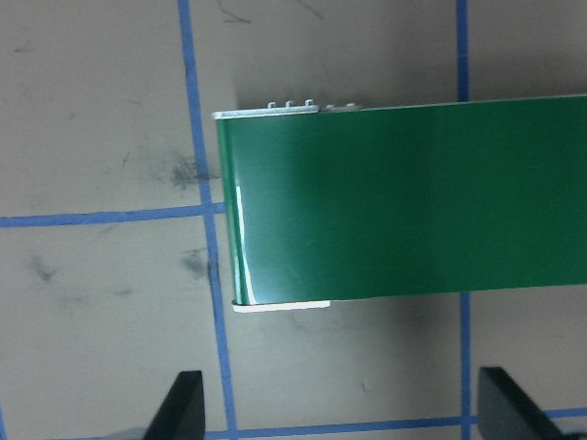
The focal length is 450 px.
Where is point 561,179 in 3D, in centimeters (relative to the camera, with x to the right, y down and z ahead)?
(21.4, -3.3, 35.3)

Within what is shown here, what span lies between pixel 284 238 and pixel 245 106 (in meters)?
0.132

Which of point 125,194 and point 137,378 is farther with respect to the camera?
point 137,378

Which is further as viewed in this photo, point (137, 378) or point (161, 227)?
point (137, 378)

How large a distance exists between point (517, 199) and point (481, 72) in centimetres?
12.4

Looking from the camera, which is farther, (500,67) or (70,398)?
(70,398)

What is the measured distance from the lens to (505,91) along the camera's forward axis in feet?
1.315

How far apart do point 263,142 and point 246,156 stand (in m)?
0.018

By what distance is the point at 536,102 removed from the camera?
0.342 meters

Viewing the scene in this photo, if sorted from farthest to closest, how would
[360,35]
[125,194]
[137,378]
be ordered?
[137,378] > [125,194] > [360,35]

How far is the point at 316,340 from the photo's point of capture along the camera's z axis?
450mm

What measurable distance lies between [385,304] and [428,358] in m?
0.073

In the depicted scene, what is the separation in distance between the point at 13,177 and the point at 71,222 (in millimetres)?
67

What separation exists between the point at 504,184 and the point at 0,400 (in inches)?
20.89

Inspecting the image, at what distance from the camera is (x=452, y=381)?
1.493 ft

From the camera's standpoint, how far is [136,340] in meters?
0.454

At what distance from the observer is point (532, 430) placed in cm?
11.0

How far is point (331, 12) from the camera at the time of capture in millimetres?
393

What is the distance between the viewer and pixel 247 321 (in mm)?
447

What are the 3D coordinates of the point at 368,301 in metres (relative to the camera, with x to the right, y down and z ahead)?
(0.074, 0.080, 0.442)

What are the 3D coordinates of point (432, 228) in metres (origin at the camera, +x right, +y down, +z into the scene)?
(0.113, 0.007, 0.361)

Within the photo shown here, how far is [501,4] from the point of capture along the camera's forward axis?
38.8cm

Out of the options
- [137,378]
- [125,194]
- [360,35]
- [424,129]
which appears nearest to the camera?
[424,129]
